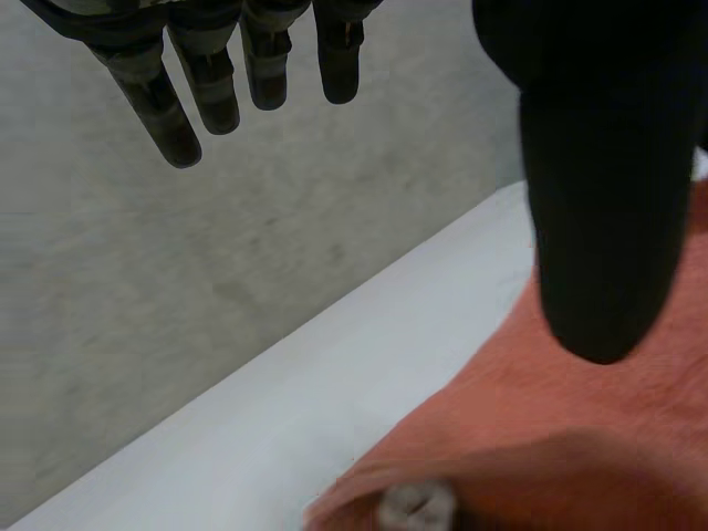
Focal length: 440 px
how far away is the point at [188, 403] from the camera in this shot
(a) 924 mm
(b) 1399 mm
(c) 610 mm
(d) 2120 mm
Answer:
(c)
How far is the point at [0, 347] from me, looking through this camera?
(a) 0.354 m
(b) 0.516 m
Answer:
(b)
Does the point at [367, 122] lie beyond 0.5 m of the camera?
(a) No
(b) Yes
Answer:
(b)
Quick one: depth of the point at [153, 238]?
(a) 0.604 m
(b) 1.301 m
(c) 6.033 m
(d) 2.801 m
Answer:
(a)
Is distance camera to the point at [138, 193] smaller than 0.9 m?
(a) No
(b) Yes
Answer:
(b)
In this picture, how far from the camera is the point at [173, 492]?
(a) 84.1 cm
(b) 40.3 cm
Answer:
(b)
